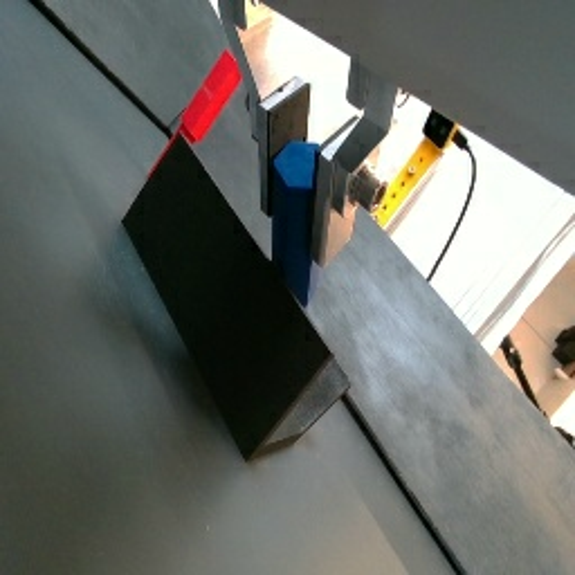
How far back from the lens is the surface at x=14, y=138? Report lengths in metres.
0.152 metres

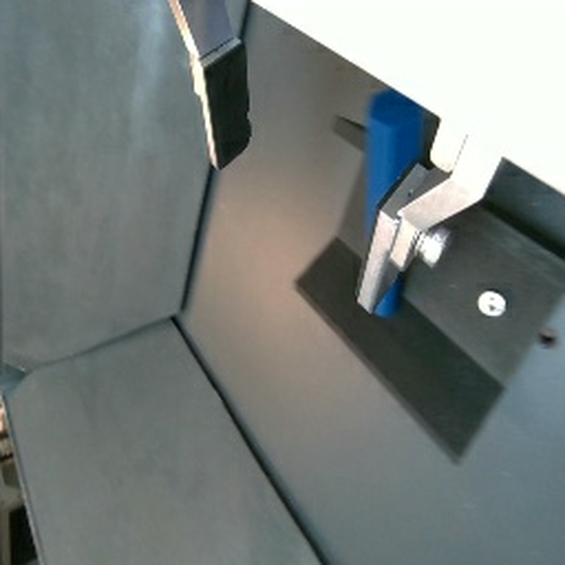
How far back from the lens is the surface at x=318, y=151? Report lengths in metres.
0.253 metres

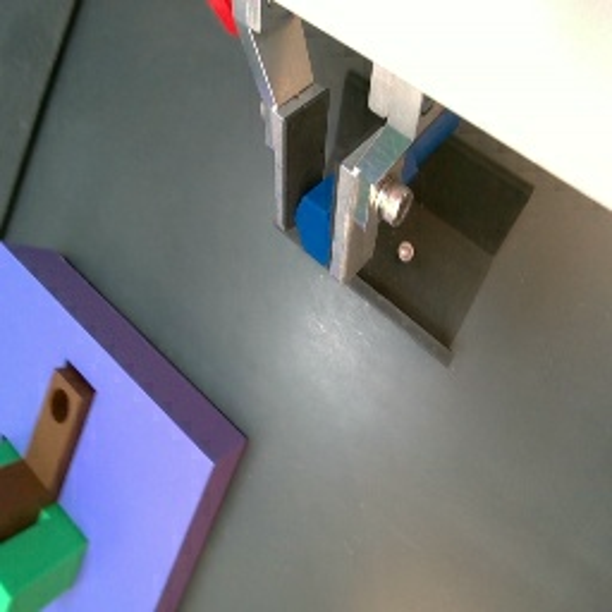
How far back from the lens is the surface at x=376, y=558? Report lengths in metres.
0.261 metres

